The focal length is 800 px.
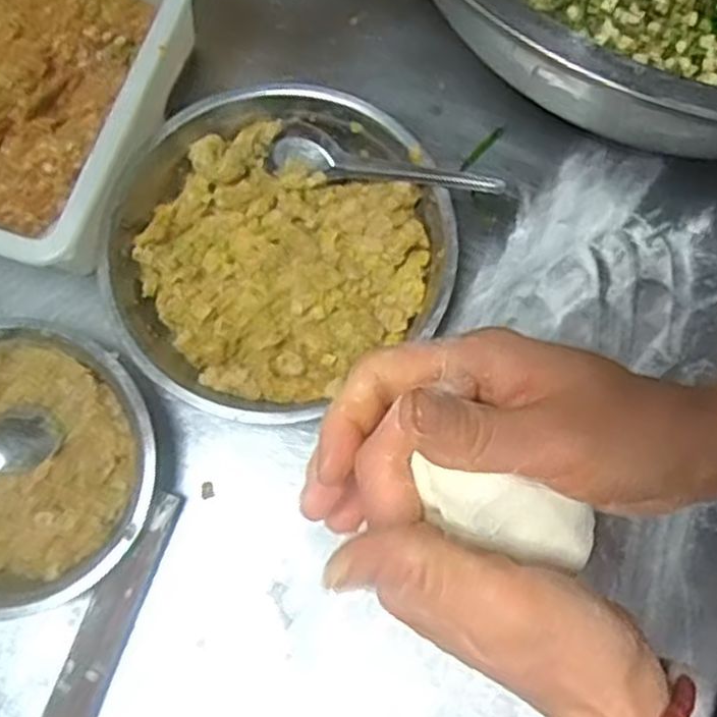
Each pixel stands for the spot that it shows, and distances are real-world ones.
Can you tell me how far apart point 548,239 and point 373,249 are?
0.429 ft

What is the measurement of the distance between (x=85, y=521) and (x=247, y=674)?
140mm

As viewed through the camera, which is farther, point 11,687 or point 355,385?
point 11,687

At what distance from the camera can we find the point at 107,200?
0.513 m

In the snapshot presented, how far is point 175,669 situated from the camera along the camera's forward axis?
0.501 metres

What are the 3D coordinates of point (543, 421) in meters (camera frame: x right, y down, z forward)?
(0.053, 0.018, 0.227)

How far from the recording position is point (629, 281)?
0.557 m

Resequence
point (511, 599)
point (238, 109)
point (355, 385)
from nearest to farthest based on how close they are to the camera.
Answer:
point (511, 599)
point (355, 385)
point (238, 109)

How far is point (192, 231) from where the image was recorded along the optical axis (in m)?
0.543

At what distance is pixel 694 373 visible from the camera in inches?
21.37

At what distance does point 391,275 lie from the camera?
1.728ft

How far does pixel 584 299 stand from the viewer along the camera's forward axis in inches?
21.92

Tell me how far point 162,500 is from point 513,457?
0.325 metres

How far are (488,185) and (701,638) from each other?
321 mm

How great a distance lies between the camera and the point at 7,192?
0.555 m

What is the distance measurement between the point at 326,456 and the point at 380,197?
0.317 meters

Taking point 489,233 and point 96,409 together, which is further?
point 489,233

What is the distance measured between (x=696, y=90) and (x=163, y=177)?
13.36 inches

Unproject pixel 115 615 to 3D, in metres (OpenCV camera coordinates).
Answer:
(-0.148, 0.157, 0.488)

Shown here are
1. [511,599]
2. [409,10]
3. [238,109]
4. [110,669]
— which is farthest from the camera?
[409,10]

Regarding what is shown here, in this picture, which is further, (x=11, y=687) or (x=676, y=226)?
(x=676, y=226)

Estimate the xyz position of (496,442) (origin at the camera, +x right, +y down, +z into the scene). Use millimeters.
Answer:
(39, 24, 226)

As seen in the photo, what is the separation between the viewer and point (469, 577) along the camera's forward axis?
0.201m
